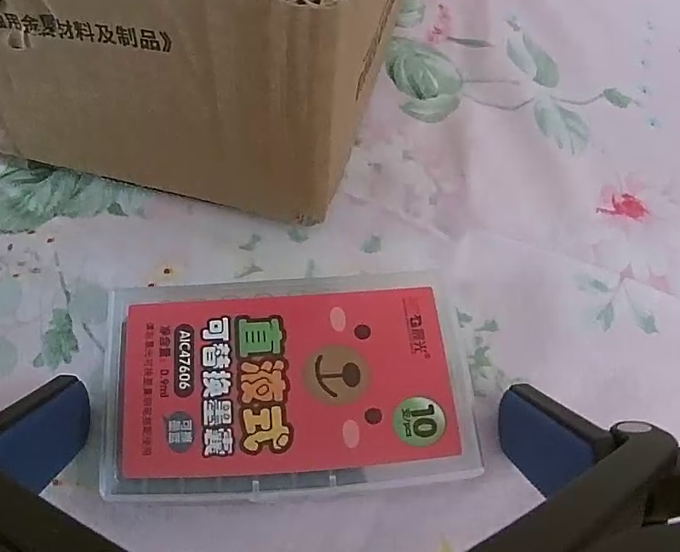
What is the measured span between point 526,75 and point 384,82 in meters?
0.06

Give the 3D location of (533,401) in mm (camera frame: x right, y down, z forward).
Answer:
(40, 26, 127)

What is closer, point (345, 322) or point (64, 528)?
point (64, 528)

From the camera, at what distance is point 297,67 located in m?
0.12

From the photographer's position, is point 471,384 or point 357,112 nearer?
point 471,384

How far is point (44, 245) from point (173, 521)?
0.09m

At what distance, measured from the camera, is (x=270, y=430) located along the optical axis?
0.14 metres

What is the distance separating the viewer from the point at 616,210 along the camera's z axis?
19.1 centimetres

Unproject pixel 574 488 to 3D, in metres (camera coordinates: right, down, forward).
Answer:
(0.031, 0.029, 0.078)

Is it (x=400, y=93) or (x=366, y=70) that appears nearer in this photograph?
(x=366, y=70)

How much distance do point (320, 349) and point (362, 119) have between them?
0.09 meters

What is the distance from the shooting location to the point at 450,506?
14.1 cm

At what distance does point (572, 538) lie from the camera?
0.211 ft

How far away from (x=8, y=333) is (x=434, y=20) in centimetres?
19.0

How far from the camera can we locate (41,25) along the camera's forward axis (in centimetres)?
12.7

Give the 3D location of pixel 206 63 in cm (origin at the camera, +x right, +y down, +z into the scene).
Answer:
(-2.8, -4.5, 12.7)

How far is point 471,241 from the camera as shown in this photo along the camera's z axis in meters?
0.18

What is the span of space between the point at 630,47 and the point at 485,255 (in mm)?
139

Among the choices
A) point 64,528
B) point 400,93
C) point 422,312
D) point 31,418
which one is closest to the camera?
point 64,528

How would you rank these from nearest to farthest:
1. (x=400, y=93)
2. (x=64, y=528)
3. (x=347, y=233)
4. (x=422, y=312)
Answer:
(x=64, y=528), (x=422, y=312), (x=347, y=233), (x=400, y=93)

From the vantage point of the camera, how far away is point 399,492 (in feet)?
0.47

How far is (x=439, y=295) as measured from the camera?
162mm

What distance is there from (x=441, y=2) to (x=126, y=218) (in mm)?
156
